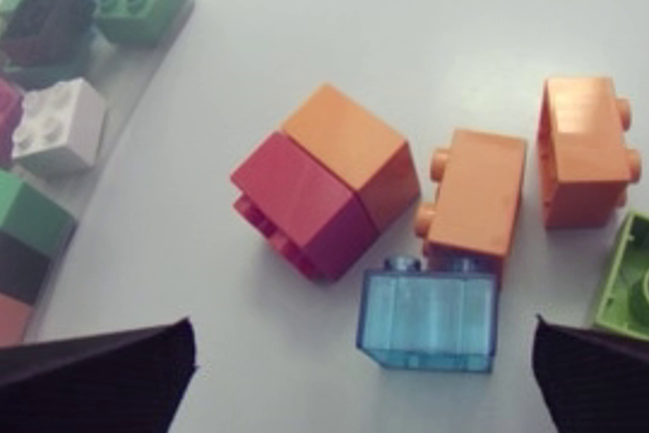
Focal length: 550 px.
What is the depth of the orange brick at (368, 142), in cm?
14.5
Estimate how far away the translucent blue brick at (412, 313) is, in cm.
12.4
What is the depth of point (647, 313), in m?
0.121
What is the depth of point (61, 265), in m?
0.183
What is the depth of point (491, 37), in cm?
18.5
